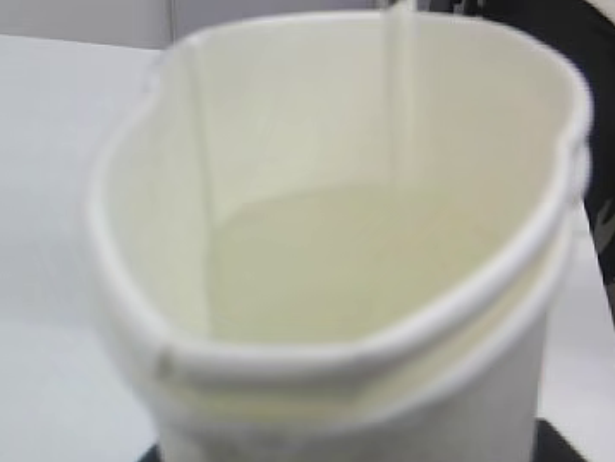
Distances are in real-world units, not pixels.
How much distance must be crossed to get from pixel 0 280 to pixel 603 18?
968mm

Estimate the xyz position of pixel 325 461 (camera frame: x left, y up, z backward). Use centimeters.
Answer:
(-0.2, -2.0, -7.4)

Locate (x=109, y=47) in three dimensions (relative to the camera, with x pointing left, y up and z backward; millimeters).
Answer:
(144, 133, -631)

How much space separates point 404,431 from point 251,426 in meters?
0.014

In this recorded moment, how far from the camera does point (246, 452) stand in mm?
75

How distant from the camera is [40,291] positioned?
1.233 ft

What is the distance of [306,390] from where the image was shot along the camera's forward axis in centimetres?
7.1

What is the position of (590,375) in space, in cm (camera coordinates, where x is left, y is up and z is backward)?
(-11.2, -5.7, -32.8)

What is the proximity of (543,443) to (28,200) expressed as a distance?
1.250 ft

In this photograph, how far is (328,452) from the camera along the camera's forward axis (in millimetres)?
74

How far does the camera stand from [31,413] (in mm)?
312

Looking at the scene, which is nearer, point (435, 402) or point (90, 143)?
point (435, 402)

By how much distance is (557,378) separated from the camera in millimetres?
326

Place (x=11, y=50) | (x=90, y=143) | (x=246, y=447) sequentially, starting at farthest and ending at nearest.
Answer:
1. (x=11, y=50)
2. (x=90, y=143)
3. (x=246, y=447)

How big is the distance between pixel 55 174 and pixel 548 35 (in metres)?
0.820

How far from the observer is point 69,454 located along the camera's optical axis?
0.971 ft

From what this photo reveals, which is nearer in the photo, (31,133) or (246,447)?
(246,447)

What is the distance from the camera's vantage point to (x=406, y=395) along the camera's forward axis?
7.4cm

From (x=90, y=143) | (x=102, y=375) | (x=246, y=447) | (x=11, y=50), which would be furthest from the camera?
(x=11, y=50)

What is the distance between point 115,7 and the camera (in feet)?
4.272

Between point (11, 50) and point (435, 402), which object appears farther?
point (11, 50)

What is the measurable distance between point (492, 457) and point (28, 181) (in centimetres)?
41.1

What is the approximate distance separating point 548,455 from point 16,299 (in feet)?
1.020
